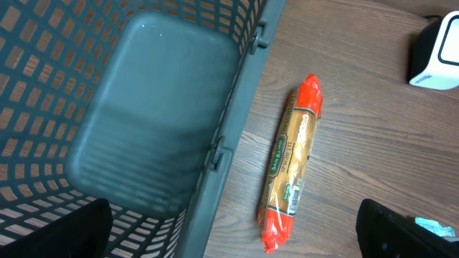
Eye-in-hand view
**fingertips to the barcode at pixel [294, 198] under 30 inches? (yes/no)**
yes

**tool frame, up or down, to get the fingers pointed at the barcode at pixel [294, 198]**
down

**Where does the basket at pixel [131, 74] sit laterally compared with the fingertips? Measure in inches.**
7 inches left

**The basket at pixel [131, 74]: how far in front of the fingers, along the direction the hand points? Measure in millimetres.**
370 millimetres

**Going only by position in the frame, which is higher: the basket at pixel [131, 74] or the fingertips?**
the basket at pixel [131, 74]

